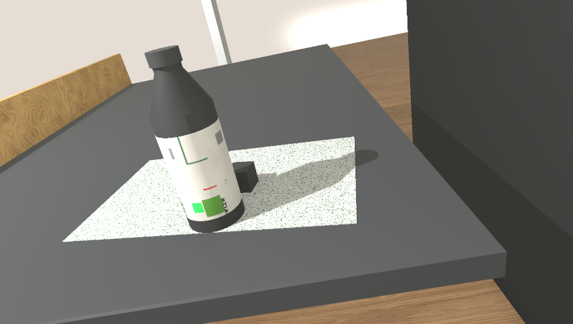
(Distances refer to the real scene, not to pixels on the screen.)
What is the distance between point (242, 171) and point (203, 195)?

About 7.8 centimeters.

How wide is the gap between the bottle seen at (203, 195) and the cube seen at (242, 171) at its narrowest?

About 1.3 centimeters.

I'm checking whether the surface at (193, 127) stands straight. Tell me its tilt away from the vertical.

About 0°.

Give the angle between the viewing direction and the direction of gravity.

About 65°.

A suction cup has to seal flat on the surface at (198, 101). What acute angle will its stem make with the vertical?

About 63°.

